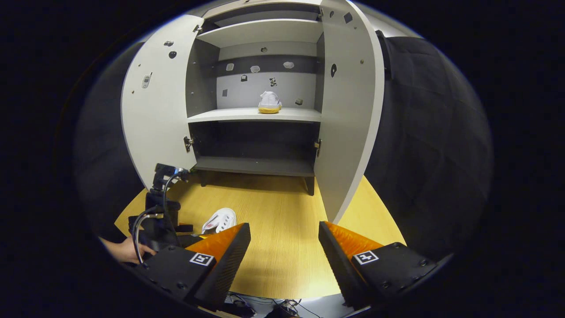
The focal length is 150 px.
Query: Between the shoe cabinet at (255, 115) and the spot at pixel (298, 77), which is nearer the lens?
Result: Pretty sure it's the shoe cabinet at (255, 115).
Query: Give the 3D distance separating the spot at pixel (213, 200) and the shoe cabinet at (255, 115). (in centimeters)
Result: I'd say 38.1 centimeters.
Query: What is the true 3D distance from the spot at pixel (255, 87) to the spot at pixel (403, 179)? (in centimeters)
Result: Looks like 105.3 centimeters.
